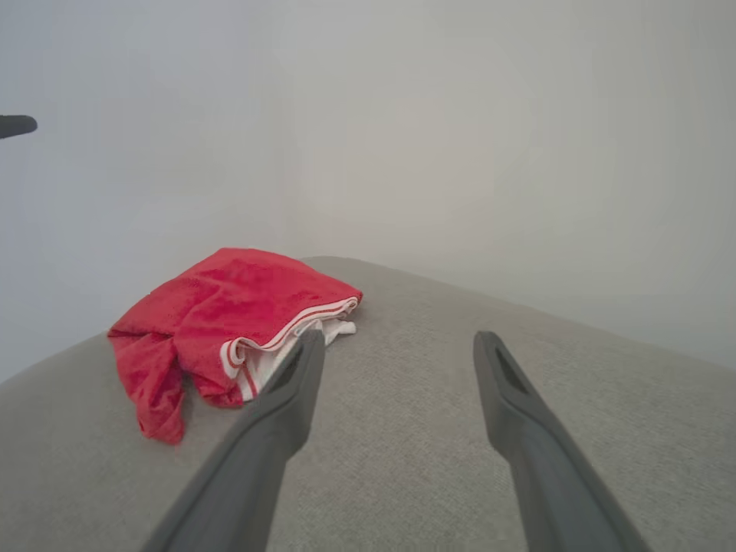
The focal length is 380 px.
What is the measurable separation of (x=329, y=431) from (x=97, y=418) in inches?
8.82

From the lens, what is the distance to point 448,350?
13.01 inches

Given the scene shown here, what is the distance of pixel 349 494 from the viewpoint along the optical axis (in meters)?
0.22

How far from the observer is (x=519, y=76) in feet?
1.68

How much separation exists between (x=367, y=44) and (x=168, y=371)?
0.62m

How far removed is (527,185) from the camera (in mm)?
554

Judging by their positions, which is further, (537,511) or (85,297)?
(85,297)

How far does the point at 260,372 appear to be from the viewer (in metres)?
0.32

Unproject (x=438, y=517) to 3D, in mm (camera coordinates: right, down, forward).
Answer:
(38, 131, 193)

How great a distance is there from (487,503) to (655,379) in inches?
6.97

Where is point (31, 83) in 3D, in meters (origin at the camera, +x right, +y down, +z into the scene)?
(-0.596, -0.342, 0.714)

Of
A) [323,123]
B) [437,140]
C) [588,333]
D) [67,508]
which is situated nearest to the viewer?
[67,508]

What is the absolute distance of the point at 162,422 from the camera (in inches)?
11.16

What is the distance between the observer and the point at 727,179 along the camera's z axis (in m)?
0.39

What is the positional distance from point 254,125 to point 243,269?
0.72 meters

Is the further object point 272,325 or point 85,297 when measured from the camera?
point 85,297

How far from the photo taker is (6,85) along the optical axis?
0.69 metres

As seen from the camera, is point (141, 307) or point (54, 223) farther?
point (54, 223)

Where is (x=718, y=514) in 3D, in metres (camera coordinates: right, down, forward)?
(0.178, 0.121, 0.164)

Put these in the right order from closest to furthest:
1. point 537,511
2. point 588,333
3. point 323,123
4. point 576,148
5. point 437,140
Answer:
point 537,511, point 588,333, point 576,148, point 437,140, point 323,123

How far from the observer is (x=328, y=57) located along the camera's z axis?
2.470 ft

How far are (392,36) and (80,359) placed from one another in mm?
640

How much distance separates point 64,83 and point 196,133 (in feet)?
0.81
